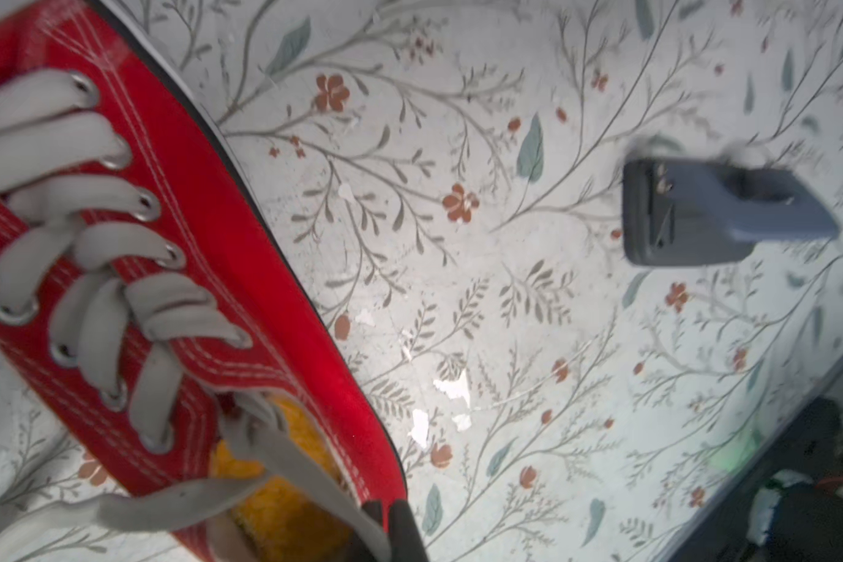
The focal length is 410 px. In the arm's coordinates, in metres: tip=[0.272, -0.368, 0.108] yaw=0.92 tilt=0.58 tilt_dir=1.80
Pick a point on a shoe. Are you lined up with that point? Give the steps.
Shoe: at (33, 166)
Spot straight below the gripper: (302, 407)
Gap right in the image ≈ -0.074 m
Gap up in the image ≈ 0.079 m
Image right, in the arm's axes = (cos(yaw), sin(yaw)) = (cos(0.92), sin(0.92)) = (0.606, 0.796)
Image up, in the arm's axes = (-sin(yaw), cos(yaw)) = (-0.796, 0.606)
Move = gap right × image right + gap up × image up = -0.074 × (0.606, 0.796) + 0.079 × (-0.796, 0.606) = (-0.108, -0.011) m
New position = tip + move = (0.272, -0.368) + (-0.108, -0.011) = (0.164, -0.379) m
Distance to move = √((-0.108)² + (-0.011)²) = 0.109 m
Lined up (within 0.02 m)? 0.109 ≥ 0.02, so no
